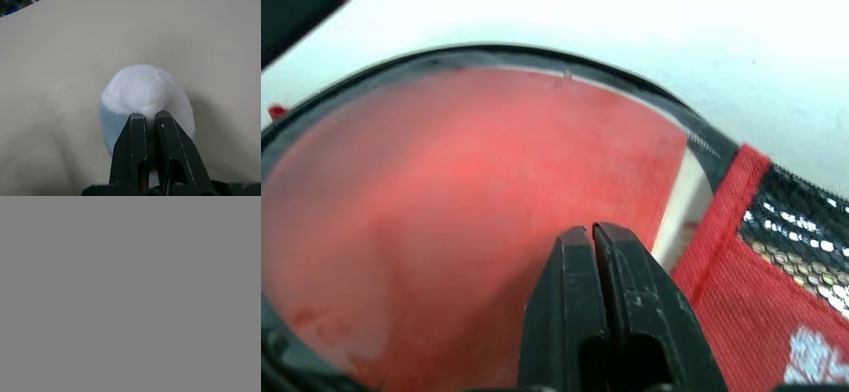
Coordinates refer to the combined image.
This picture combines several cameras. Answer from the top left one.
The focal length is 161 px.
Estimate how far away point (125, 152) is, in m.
0.06
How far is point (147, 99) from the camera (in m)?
0.09
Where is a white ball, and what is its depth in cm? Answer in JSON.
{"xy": [145, 92], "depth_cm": 9.5}
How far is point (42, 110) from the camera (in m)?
0.23
